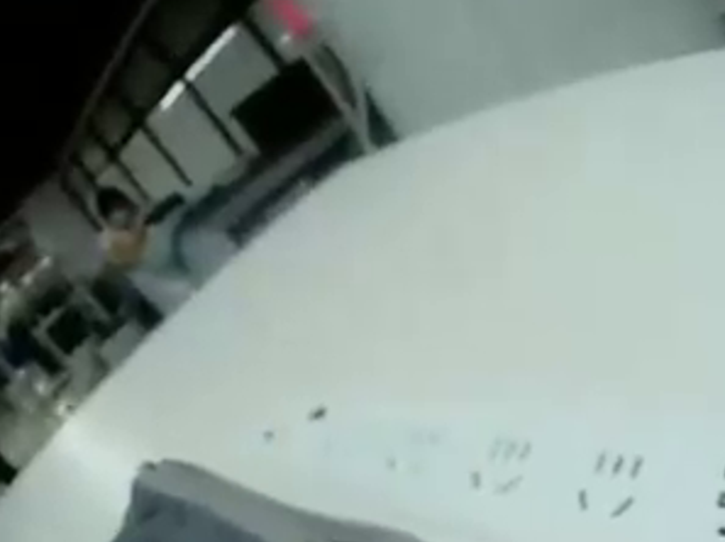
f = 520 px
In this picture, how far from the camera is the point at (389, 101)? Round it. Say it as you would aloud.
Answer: Eight feet
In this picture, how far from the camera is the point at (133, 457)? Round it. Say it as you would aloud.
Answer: One foot
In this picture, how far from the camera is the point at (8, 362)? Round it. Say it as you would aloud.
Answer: Twelve feet
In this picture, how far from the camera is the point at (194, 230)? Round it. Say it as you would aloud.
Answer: Seven feet
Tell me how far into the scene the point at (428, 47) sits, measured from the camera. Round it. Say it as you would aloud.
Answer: Eight feet
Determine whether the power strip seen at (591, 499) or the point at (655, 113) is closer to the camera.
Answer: The power strip seen at (591, 499)
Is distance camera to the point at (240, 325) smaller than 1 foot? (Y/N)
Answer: N
